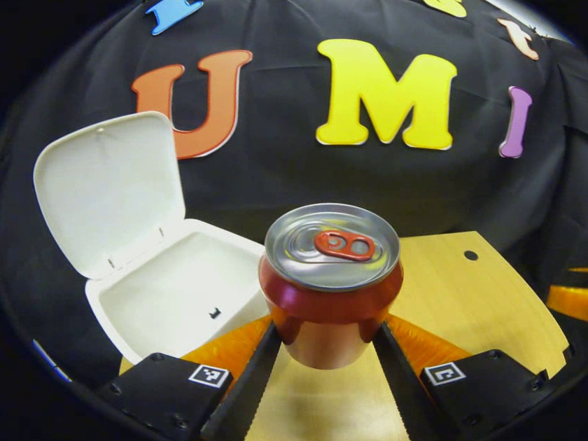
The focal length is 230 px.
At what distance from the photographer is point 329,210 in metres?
0.099

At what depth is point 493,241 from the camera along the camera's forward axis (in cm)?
56.5

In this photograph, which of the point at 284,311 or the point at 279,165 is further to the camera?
the point at 279,165

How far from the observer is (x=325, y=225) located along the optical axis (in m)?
0.093

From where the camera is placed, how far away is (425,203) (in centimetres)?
52.8

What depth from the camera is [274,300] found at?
0.281 ft

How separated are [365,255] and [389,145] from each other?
453 mm

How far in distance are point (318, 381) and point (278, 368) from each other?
0.078m

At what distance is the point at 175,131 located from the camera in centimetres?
42.8

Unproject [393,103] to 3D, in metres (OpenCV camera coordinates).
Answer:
(0.202, -0.292, 0.386)

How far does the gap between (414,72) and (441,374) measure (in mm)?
573

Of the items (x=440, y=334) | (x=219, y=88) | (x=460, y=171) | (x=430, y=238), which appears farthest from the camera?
(x=430, y=238)

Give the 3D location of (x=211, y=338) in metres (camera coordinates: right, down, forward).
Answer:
(-0.068, 0.100, 0.141)

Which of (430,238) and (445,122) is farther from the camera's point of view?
(430,238)

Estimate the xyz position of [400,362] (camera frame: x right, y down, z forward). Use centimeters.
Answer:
(4.5, 7.3, 7.3)

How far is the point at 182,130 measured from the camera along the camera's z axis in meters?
0.427

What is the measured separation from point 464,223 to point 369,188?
38.9cm

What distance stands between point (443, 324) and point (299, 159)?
0.515 meters

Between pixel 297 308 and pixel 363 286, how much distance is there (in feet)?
0.089

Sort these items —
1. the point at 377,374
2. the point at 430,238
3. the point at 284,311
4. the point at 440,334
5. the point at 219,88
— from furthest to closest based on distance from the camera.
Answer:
the point at 430,238 > the point at 219,88 > the point at 440,334 > the point at 377,374 > the point at 284,311

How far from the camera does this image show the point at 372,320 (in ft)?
0.269

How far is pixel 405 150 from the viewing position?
1.456 ft

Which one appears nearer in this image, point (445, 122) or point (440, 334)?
point (440, 334)
